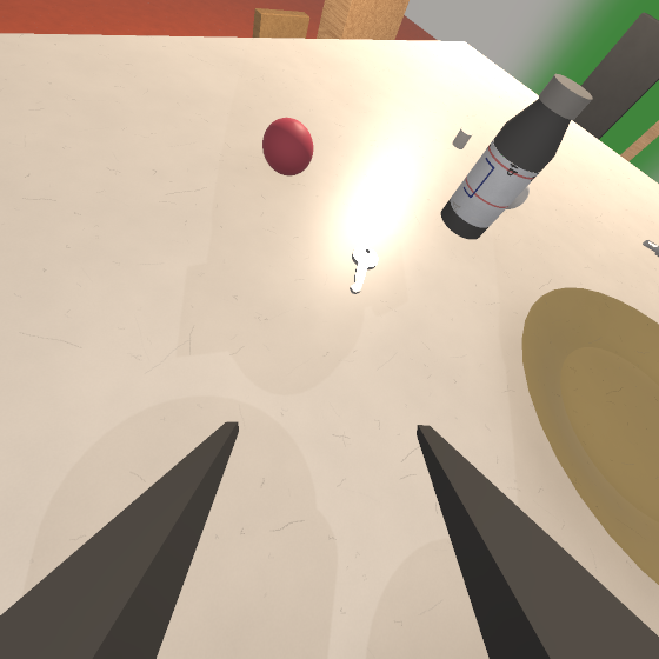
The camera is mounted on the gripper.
Question: Depth of the key @ [363, 264] from the viewer?
Answer: Around 9.3 inches

Question: distance from camera to the surface at [537, 372]?
Answer: Around 8.6 inches

Question: I want the one farther from the camera, the bolt @ [652, 246] or the plate @ [600, 408].
Answer: The bolt

Question: how far is it the key @ [363, 264] to the ball @ [287, 146]
Answer: Around 4.0 inches

Question: how far between the surface at [227, 297] and the bottle @ [514, 158]
Answer: Around 9.1 inches

Question: what is distance between the surface at [537, 372] and the plate @ [600, 408]
Answer: Around 2.7 inches

Question: The bottle @ [514, 158] vs the surface at [39, 421], which is nearer the lens?
Answer: The surface at [39, 421]

